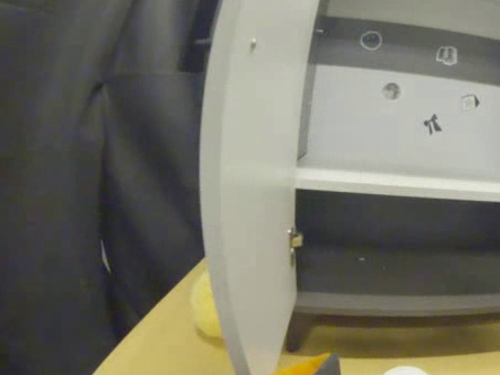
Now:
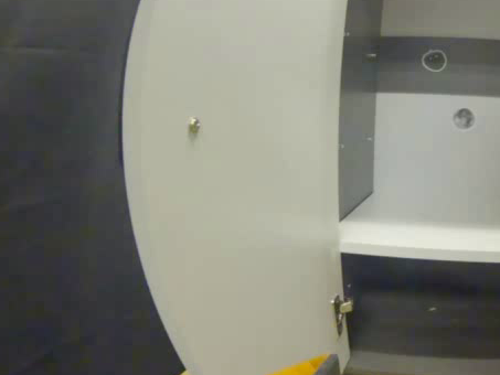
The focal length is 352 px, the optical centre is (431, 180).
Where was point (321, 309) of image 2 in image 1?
[279, 239]
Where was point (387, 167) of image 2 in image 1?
[322, 130]
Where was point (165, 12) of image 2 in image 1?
out of view
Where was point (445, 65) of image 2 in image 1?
[379, 45]
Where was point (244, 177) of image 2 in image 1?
[263, 97]
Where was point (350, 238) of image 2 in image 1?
[305, 176]
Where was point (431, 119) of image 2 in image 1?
[363, 90]
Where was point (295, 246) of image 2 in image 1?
[275, 168]
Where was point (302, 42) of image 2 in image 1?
[299, 9]
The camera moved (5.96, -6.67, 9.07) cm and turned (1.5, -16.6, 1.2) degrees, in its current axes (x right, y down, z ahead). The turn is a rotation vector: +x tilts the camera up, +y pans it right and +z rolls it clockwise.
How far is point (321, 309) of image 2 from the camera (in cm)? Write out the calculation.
In image 1: (279, 239)
Lens distortion: too large to triangulate
Estimated depth: about 33.9 cm
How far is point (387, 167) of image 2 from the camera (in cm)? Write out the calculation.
In image 1: (322, 130)
Lens distortion: too large to triangulate
Estimated depth: about 62.8 cm
